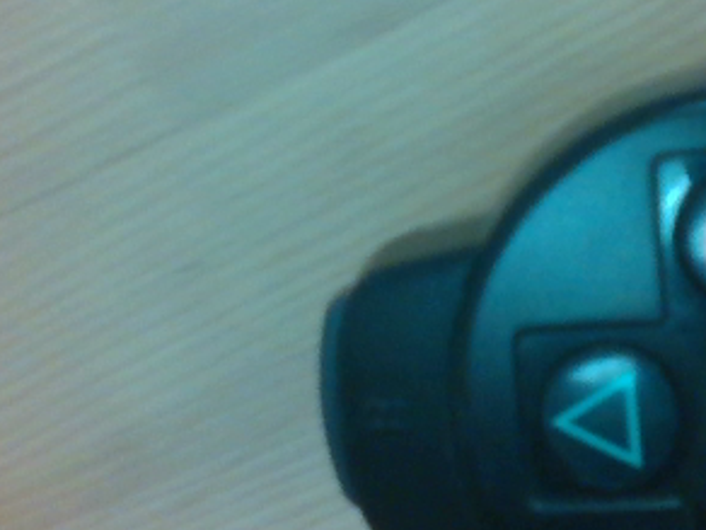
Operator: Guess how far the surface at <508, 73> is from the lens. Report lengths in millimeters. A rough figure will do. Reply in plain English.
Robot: Around 250 mm.
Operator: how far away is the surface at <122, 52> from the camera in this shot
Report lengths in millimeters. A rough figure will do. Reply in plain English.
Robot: Estimated at 258 mm.
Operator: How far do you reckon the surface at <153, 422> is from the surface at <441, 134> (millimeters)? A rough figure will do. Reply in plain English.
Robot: Estimated: 73 mm.
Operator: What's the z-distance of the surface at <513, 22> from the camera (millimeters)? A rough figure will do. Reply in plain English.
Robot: I'd estimate 249 mm.
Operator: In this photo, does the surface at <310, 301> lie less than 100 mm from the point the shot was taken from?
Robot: Nope.
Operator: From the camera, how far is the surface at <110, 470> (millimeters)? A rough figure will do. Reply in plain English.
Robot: Looks like 271 mm.
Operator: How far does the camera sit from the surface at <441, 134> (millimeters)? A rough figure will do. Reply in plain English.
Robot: Somewhere near 254 mm.
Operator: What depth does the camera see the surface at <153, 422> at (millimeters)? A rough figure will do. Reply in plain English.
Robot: Its depth is about 269 mm.
